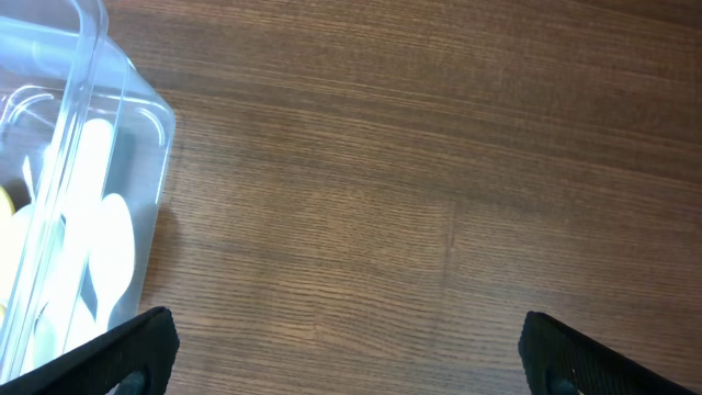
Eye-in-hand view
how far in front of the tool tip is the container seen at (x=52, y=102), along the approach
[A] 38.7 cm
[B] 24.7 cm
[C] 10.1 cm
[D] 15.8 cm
D
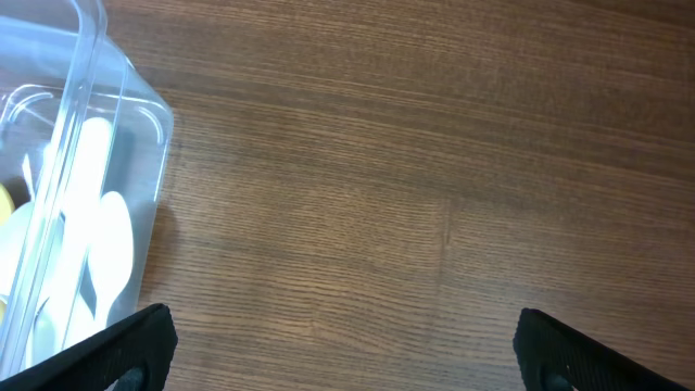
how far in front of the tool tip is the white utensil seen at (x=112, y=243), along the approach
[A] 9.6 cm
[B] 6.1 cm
A
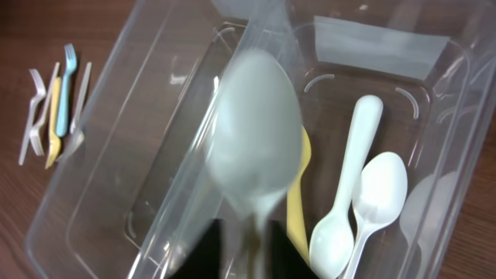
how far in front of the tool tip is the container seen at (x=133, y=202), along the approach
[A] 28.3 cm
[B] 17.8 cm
B
